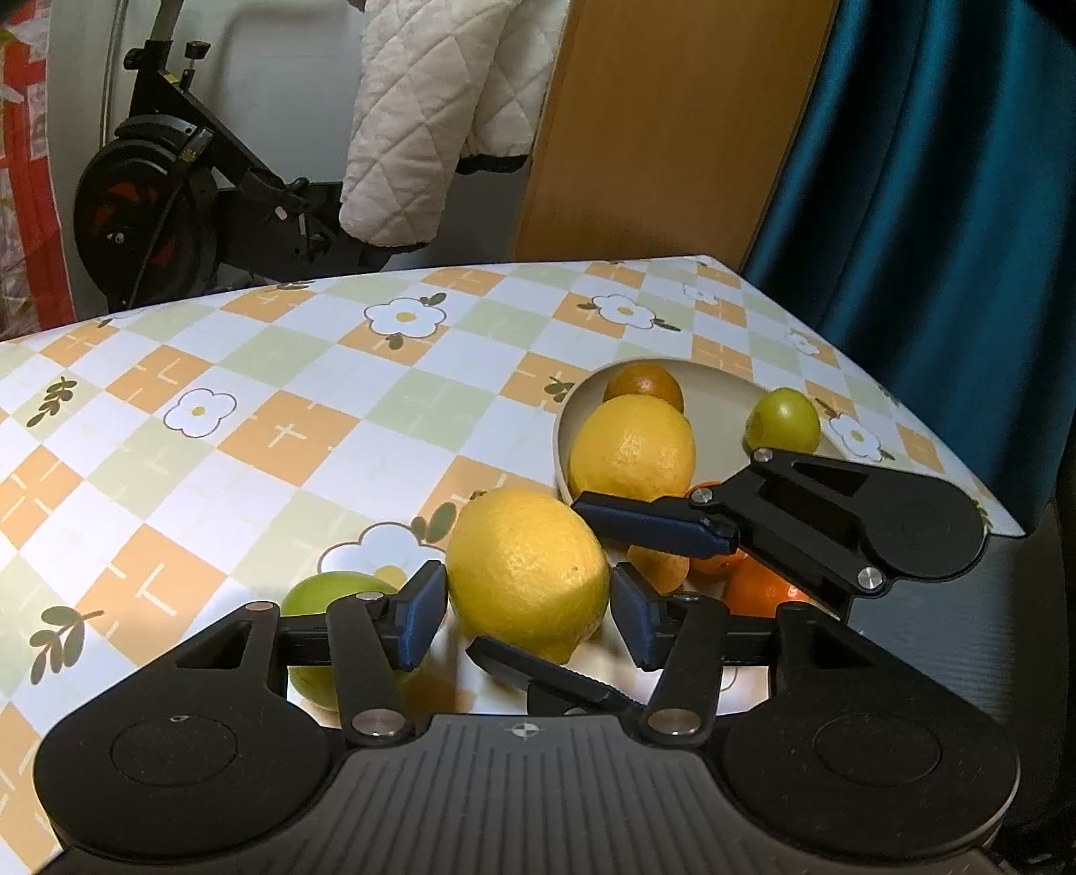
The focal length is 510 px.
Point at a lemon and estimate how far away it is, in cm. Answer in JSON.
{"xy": [633, 447], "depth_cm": 19.5}
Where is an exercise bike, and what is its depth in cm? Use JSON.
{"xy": [159, 226], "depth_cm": 75.4}
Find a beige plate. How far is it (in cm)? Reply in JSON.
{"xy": [719, 402], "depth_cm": 30.3}
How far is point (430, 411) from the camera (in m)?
0.264
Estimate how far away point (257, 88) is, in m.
0.815
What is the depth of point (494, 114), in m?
0.609
